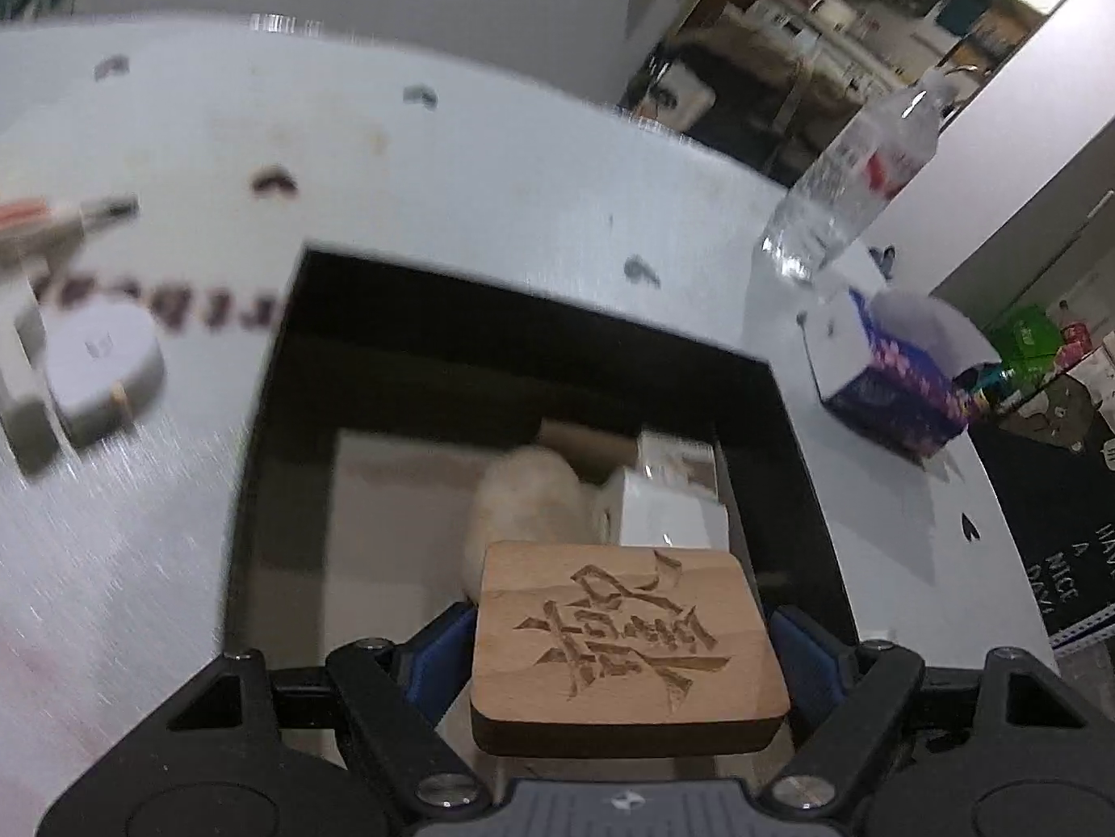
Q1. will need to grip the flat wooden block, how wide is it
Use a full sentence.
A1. The real width of the flat wooden block is roughly 64 mm.

